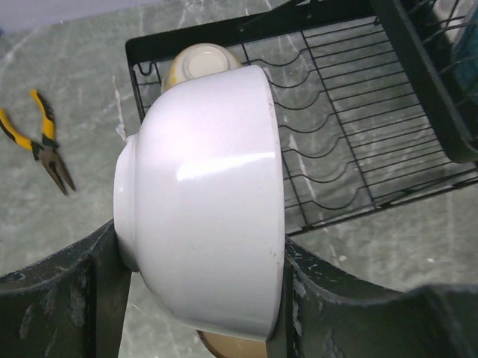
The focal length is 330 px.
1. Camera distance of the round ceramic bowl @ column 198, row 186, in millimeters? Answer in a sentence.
The distance from the camera to the round ceramic bowl @ column 198, row 186 is 89 millimeters.
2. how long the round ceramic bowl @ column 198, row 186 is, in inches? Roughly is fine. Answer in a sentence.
The estimate for the length of the round ceramic bowl @ column 198, row 186 is 3 inches.
